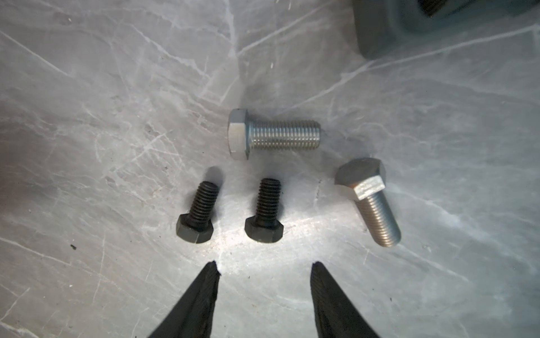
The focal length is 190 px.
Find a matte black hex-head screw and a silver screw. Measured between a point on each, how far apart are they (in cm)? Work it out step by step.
Matte black hex-head screw: pixel (194, 224), depth ≈ 11.9 cm
Silver screw: pixel (291, 135), depth ≈ 10.2 cm
Difference in the image plane ≈ 7.7 cm
Depth difference = 11.9 - 10.2 = 1.7 cm
Straight-line distance = sqrt(difference in the image plane^2 + depth difference^2) = sqrt(7.7^2 + 1.7^2) = 7.9 cm
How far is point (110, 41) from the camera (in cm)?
11.6
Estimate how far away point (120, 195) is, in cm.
14.0
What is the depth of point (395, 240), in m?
0.109
